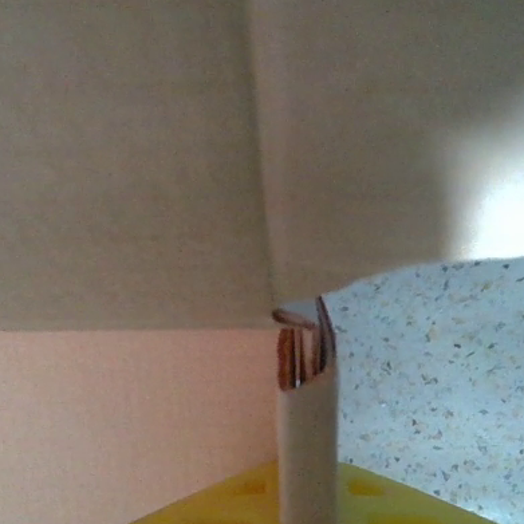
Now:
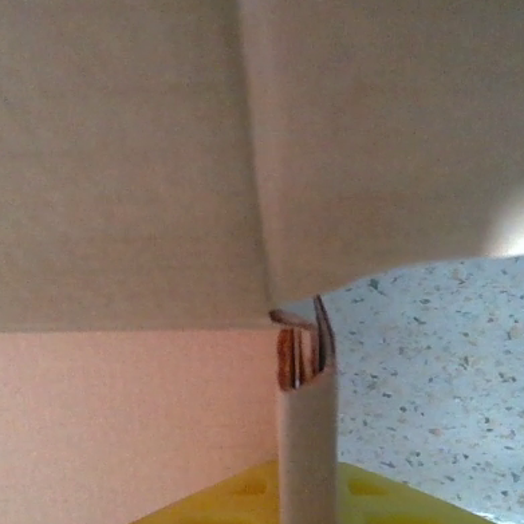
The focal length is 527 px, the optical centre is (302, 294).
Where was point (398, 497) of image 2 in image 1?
on the gripper
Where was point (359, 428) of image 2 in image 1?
hidden
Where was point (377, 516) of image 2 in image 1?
on the gripper
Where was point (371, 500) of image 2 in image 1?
on the gripper
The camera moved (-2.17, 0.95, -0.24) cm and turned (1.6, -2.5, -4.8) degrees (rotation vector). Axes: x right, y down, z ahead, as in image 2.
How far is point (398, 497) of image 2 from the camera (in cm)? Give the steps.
In image 1: it moves with the camera, so can't triangulate
Depth ≈ 7.5 cm
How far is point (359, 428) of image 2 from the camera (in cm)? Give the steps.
In image 1: hidden, so can't triangulate
Depth ≈ 20.1 cm
